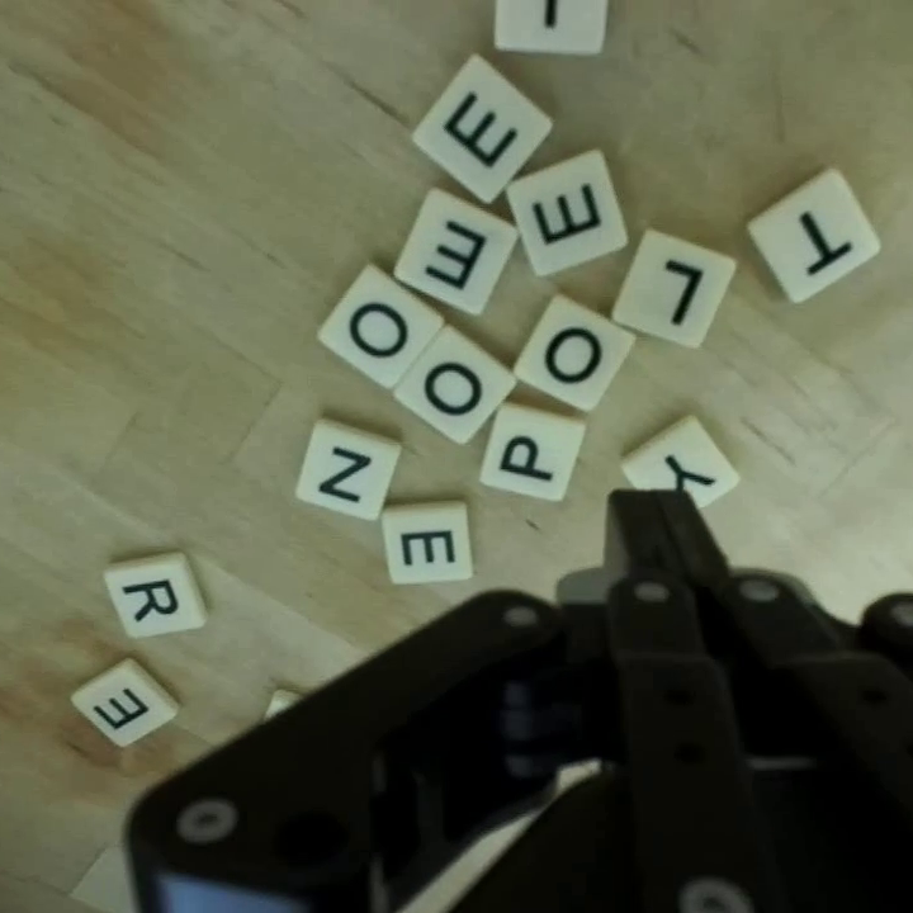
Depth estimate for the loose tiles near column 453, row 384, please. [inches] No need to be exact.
Roughly 7 in.
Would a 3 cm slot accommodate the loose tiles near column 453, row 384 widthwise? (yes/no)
Yes.
